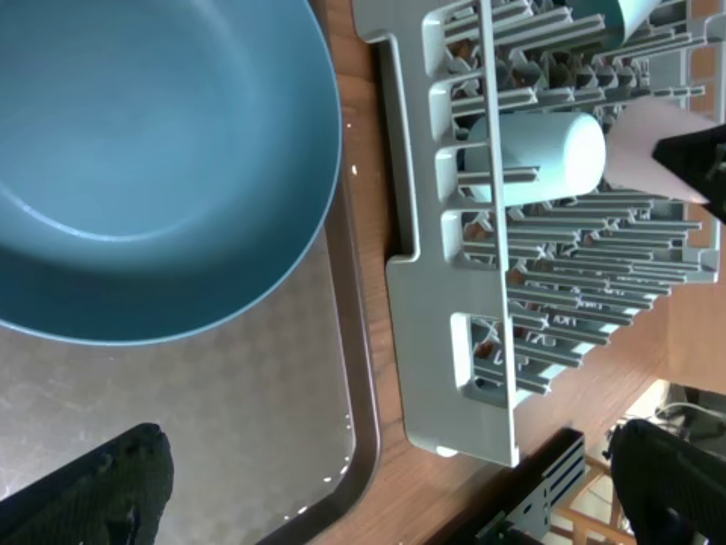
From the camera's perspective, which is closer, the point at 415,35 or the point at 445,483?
the point at 415,35

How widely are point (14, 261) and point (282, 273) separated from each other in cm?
11.3

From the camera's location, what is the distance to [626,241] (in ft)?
1.808

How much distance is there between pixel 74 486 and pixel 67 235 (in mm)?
195

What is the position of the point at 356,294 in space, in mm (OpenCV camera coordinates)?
(-4, 15, 336)

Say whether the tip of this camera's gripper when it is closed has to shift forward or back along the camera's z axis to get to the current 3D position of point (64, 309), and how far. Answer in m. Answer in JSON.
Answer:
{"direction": "forward", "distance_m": 0.113}

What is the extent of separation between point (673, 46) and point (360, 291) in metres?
0.529

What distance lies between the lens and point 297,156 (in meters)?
0.277

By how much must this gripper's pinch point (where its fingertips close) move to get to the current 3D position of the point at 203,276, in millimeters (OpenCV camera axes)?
(-85, -32, 162)

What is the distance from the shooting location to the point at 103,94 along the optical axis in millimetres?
237

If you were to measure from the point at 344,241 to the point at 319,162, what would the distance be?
72 mm

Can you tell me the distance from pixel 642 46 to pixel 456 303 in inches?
18.17

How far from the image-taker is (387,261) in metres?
0.365

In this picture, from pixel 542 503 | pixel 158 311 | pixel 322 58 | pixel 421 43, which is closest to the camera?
pixel 158 311

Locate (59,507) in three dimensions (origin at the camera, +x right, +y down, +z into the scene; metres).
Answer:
(-0.040, 0.031, 0.067)

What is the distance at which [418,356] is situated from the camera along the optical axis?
0.369 meters

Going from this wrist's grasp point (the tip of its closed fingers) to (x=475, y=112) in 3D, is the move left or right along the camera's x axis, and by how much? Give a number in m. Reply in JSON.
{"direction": "right", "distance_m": 0.064}

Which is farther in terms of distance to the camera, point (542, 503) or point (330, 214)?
point (542, 503)

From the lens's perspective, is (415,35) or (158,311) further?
(415,35)

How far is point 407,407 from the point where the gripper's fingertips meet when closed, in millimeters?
308

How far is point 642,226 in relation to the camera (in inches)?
23.99

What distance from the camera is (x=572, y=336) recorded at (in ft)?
1.522

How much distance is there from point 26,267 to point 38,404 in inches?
2.63

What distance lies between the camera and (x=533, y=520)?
0.505 metres

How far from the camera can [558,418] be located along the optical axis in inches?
22.70

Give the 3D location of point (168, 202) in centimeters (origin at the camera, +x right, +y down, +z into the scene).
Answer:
(-10.1, -3.7, 26.1)

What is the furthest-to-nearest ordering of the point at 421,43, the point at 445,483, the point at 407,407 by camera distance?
the point at 445,483 > the point at 407,407 > the point at 421,43
